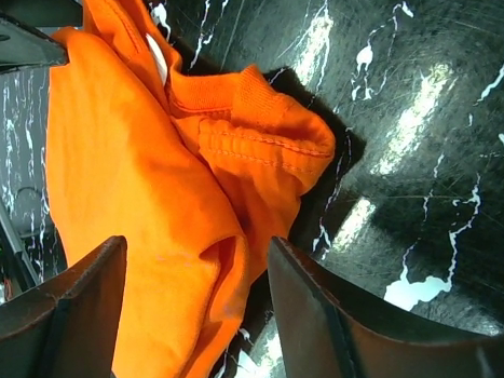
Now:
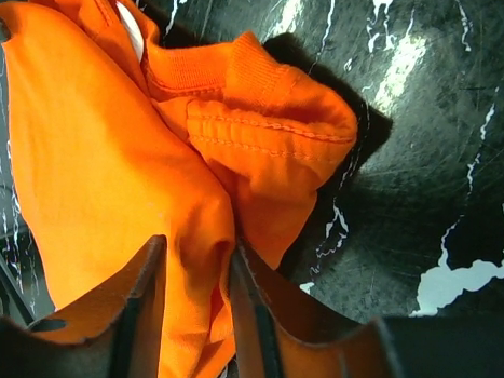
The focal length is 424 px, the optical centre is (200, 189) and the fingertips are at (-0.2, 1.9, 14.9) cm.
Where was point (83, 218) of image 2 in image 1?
[106, 218]
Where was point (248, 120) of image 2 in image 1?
[247, 135]
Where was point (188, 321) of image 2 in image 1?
[188, 305]
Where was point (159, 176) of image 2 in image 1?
[171, 181]
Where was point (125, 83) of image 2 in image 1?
[150, 102]
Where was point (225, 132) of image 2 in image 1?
[228, 144]
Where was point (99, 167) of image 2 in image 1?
[123, 173]
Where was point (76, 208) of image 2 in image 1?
[100, 210]
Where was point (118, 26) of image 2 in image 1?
[146, 54]
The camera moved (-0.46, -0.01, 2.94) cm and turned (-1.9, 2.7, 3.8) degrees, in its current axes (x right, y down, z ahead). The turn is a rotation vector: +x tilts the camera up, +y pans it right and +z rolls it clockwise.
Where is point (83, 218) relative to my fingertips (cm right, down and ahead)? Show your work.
Same point in image 1: (106, 218)
Lens distortion: small
Without the rotation = (106, 218) rotated by (1.9, -2.7, -3.8) degrees = (87, 211)
Disparity in y = 211 − 218 = -7 px, too small to triangulate
Estimated depth ≈ 21.2 cm
Right of the camera = (x − centre x) × depth ÷ focal length = (83 − 200) × 21.2 ÷ 424 = -5.9 cm
Down from the camera = (y − centre y) × depth ÷ focal length = (218 − 189) × 21.2 ÷ 424 = 1.4 cm
Offset = (right, down, depth) − fingertips = (-5.9, 1.4, 21.2) − (-0.2, 1.9, 14.9) = (-5.7, -0.5, 6.3) cm
Between the fingers? no
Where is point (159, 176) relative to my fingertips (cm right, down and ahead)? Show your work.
Same point in image 1: (171, 181)
Lens distortion: small
Without the rotation = (171, 181) rotated by (1.9, -2.7, -3.8) degrees = (150, 169)
Disparity in x = 150 − 159 = -9 px, too small to triangulate
Estimated depth ≈ 15.3 cm
Right of the camera = (x − centre x) × depth ÷ focal length = (159 − 200) × 15.3 ÷ 424 = -1.5 cm
Down from the camera = (y − centre y) × depth ÷ focal length = (176 − 189) × 15.3 ÷ 424 = -0.5 cm
Offset = (right, down, depth) − fingertips = (-1.5, -0.5, 15.3) − (-0.2, 1.9, 14.9) = (-1.3, -2.4, 0.4) cm
Between the fingers? no
